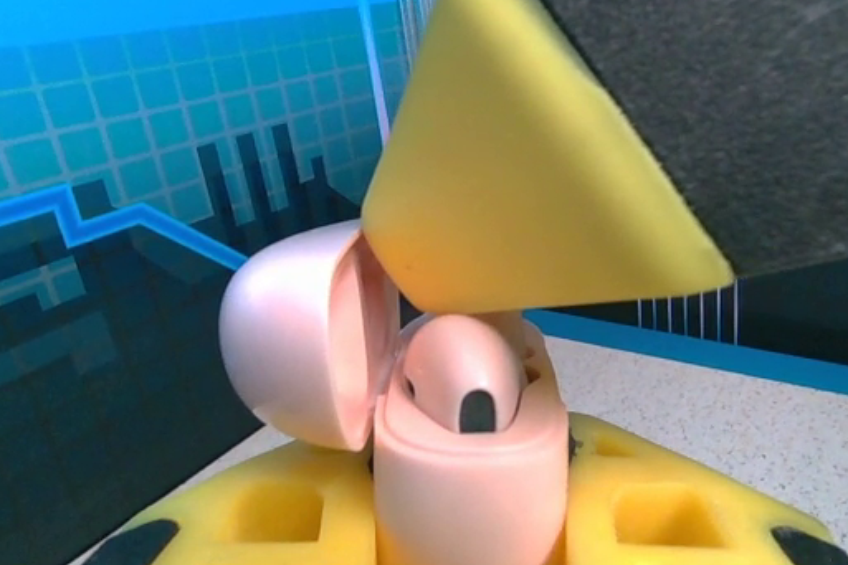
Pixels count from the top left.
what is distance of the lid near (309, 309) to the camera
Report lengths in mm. I'd say 60 mm.
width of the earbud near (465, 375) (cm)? Maybe 1.3 cm.
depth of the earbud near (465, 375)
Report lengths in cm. It's about 6.0 cm away.
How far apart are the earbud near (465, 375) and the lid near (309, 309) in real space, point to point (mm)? The distance is about 16 mm.
